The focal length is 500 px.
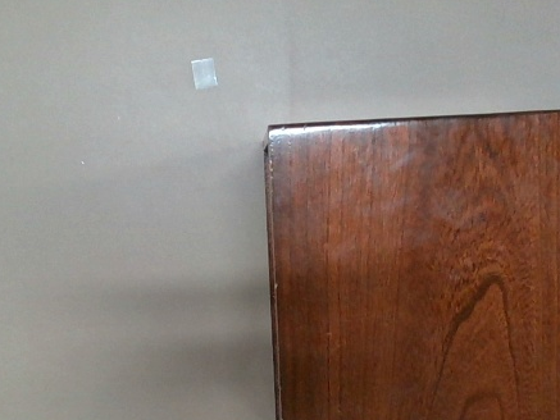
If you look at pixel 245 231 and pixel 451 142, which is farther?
pixel 245 231

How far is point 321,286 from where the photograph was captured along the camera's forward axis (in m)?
0.356

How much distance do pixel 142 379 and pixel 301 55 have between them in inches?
16.10

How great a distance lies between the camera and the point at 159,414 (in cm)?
56.8

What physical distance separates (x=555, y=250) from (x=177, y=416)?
43.6 cm

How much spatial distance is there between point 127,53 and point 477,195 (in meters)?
0.382

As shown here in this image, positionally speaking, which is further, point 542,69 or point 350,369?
point 542,69

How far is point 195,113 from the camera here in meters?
0.544

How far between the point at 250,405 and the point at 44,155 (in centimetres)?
37.3

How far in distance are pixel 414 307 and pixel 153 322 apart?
319 mm

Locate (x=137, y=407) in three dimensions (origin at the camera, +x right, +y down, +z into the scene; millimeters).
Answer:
(-170, 238, 566)

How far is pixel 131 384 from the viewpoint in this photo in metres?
0.563

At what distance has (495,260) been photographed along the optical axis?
1.190ft

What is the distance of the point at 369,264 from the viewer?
1.172ft

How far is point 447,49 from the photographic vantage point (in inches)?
21.95

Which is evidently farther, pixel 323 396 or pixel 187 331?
pixel 187 331

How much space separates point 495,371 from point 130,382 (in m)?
0.397

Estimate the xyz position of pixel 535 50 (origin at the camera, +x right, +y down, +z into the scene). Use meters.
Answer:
(0.268, -0.167, 0.563)

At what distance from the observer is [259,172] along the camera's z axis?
1.817 ft

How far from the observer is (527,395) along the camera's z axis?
37.4cm

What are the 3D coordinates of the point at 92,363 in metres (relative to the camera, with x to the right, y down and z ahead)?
(-0.221, 0.181, 0.558)
